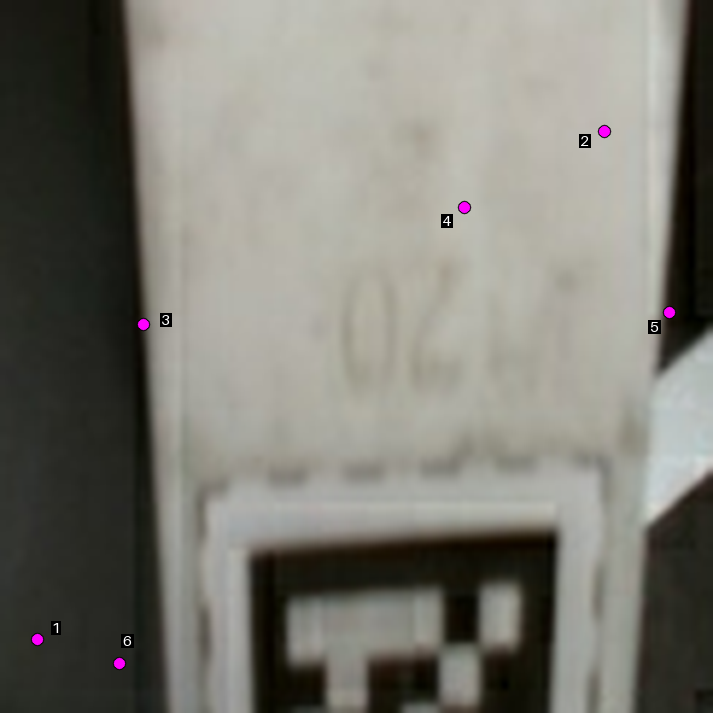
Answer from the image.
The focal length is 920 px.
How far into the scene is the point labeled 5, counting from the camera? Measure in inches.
3.8
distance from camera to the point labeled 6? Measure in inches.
3.8
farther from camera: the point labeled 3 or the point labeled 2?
point labeled 3
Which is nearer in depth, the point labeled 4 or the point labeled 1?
point labeled 4
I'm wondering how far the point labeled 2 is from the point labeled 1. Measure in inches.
2.6
